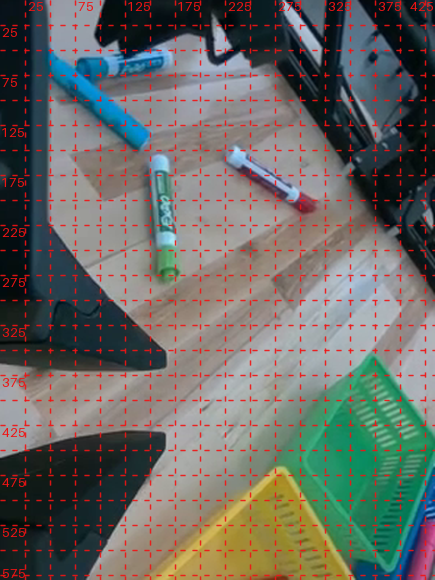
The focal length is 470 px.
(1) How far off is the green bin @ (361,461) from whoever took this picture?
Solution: Its depth is about 42.6 centimetres.
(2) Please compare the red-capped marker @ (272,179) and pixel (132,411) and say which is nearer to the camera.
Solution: Pixel (132,411) is closer to the camera.
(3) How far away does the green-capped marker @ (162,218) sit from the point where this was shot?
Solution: About 40.4 centimetres from the camera.
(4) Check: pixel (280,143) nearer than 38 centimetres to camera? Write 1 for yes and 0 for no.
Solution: 0
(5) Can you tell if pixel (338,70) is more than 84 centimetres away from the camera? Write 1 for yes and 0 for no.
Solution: 0
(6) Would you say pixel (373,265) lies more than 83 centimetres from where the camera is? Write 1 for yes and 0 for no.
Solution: 0
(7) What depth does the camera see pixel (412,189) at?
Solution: It's 66.2 centimetres away.
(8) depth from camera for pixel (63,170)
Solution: Maybe 38.8 centimetres.
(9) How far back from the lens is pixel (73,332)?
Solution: It's 6.5 centimetres away.
